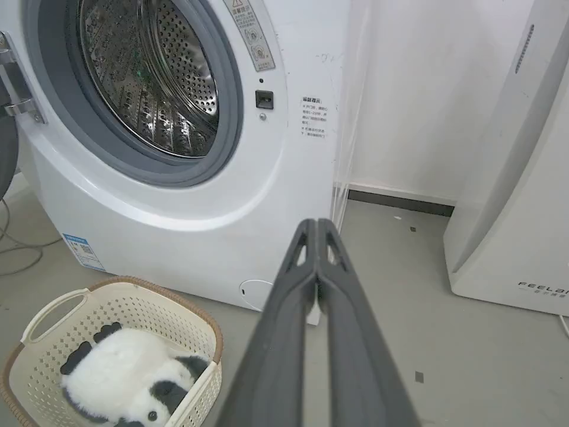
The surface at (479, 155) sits 61.1 centimetres from the camera.
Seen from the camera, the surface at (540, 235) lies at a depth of 49.8 centimetres.
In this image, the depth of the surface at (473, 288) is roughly 64.5 centimetres.
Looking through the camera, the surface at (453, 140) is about 77.6 centimetres away.
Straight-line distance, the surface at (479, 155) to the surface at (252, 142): 52.0 centimetres.
